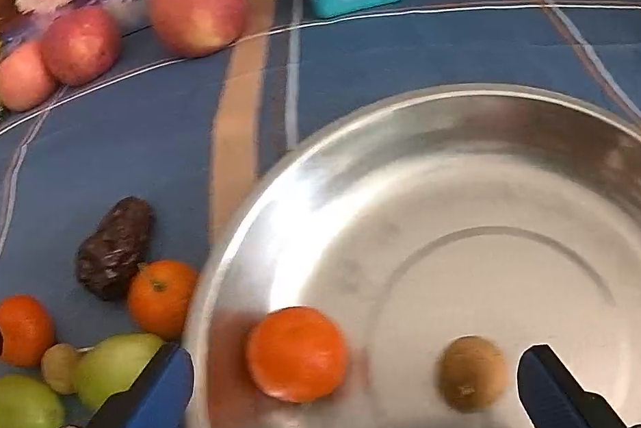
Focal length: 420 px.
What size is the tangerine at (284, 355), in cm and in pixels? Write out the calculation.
Physical span ≈ 3.7 cm
Opposite edges: (246, 355), (347, 355)
Apparent span = 347 - 246 = 101 px
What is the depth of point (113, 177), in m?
0.23
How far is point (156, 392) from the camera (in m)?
0.08
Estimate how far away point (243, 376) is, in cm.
14.8
